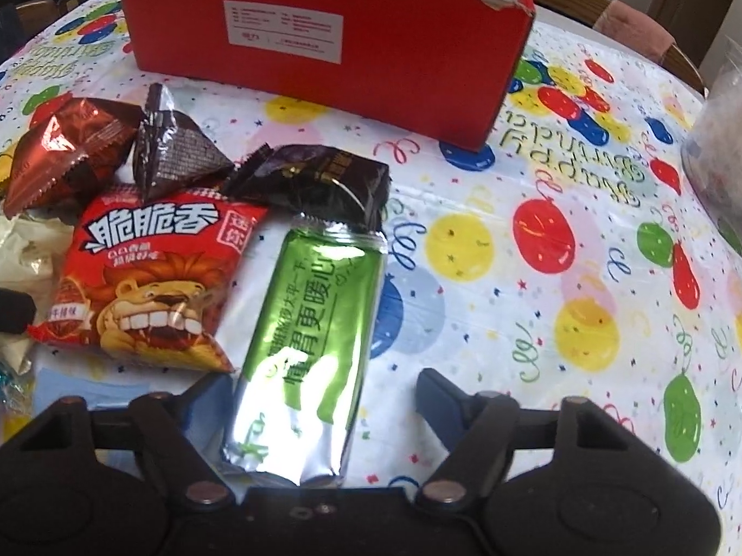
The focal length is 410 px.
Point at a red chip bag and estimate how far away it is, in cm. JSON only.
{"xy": [145, 285], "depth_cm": 15.0}
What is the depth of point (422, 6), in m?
0.170
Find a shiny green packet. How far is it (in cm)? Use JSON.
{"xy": [301, 378], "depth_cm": 14.6}
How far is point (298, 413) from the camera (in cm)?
13.9
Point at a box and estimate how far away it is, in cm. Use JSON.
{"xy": [401, 24], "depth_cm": 18.4}
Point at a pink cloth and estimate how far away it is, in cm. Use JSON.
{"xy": [618, 24], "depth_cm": 52.1}
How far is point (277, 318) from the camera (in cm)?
16.0
